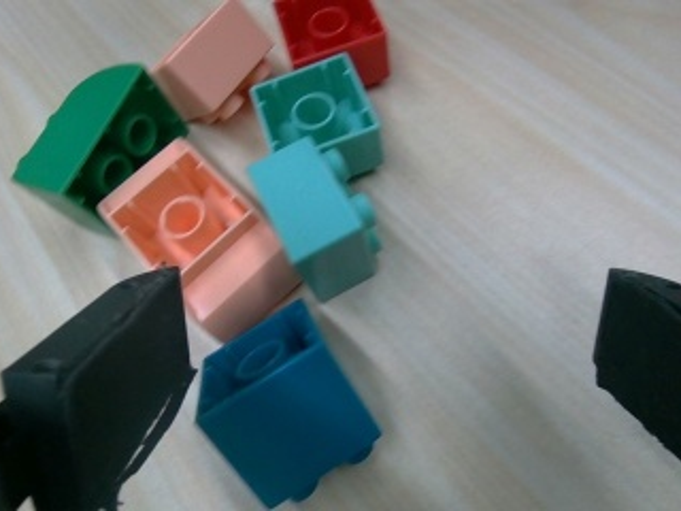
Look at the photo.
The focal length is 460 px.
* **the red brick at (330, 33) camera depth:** 5.9 inches
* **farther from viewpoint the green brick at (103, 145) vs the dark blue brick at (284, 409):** the green brick
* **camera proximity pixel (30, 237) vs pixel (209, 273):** pixel (209, 273)
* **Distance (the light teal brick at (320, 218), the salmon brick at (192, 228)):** 1.8 inches
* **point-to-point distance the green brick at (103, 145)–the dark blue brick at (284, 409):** 3.9 inches
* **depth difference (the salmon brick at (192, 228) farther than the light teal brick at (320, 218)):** 1.0 inches
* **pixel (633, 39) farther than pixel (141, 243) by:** 0.9 inches
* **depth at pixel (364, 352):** 5.1 inches
